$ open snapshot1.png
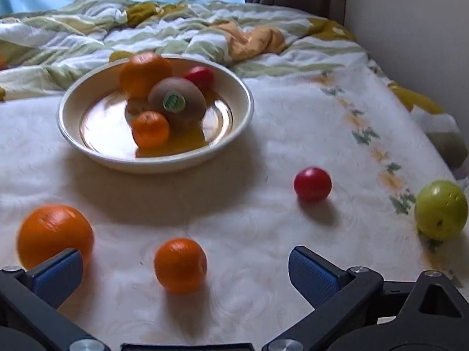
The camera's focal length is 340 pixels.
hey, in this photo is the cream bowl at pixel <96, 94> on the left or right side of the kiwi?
left
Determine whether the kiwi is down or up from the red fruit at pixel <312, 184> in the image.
up
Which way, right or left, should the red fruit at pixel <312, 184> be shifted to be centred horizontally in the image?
left
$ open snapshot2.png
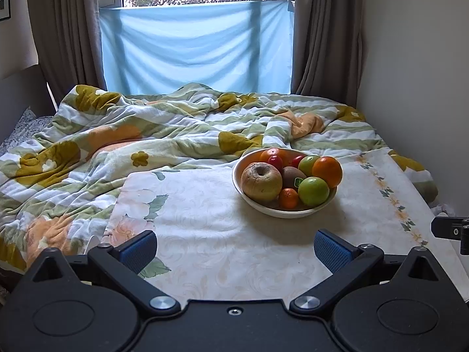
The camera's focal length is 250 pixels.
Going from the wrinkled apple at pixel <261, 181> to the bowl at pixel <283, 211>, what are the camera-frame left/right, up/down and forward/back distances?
right by 33 millimeters, down by 48 millimeters, back by 15 millimeters
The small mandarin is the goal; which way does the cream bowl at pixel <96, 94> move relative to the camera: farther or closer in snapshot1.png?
closer
